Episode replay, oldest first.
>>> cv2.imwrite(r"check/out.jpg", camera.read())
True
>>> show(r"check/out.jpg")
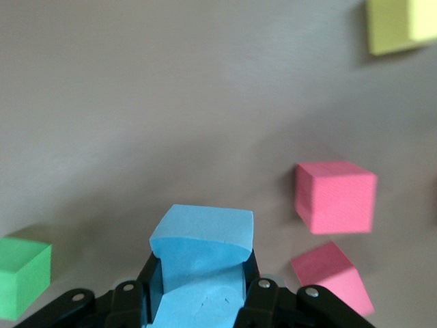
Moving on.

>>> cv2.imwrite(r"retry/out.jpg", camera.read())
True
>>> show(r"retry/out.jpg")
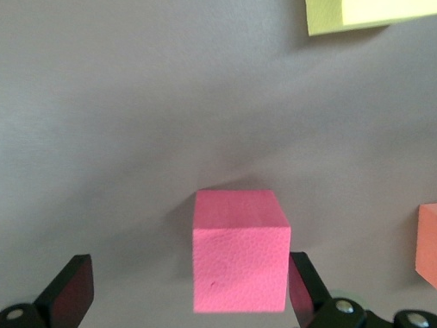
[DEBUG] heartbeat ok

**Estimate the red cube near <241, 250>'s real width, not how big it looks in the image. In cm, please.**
~6.1 cm

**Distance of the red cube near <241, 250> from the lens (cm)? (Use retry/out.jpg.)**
~20.9 cm

